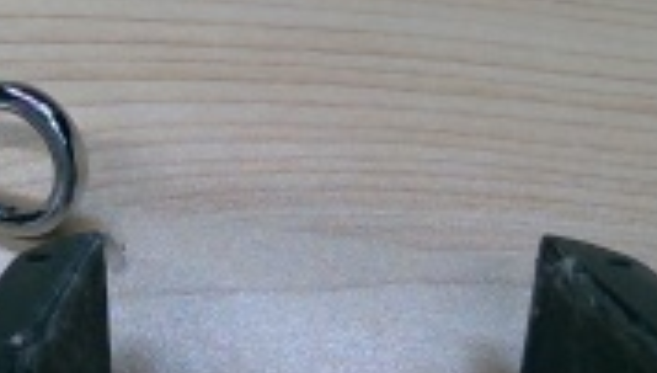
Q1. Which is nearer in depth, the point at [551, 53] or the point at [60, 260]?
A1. The point at [60, 260]

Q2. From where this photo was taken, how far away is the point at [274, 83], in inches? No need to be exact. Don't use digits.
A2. Five inches

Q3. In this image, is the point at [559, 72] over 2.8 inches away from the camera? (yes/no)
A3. Yes

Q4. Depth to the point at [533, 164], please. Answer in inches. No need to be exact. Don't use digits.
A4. Five inches

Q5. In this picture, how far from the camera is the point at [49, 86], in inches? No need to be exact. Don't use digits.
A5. Five inches

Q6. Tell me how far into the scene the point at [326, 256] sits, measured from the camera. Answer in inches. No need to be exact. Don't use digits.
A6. Five inches

